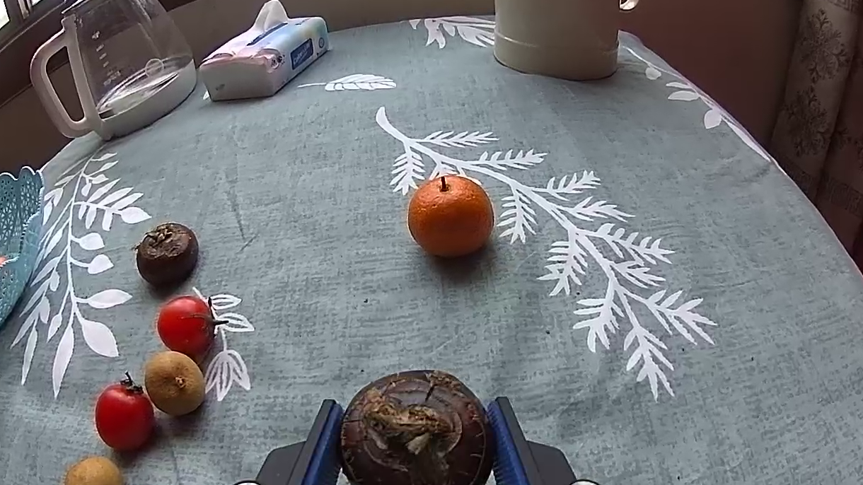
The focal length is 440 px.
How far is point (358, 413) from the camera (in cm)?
11.0
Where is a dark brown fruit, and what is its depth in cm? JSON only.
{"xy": [417, 450], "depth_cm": 9.9}
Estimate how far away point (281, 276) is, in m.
0.212
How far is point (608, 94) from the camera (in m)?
0.306
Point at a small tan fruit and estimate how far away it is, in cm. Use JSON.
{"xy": [173, 380], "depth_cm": 15.6}
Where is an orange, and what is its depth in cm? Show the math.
Position in the image: (448, 210)
Edge pixels: (407, 216), (493, 216)
Span in the image = 493 - 407 = 86 px
Physical span ≈ 3.9 cm
Distance from the camera = focal length * physical span / span in the image = 440 * 3.9 / 86 = 20.0 cm
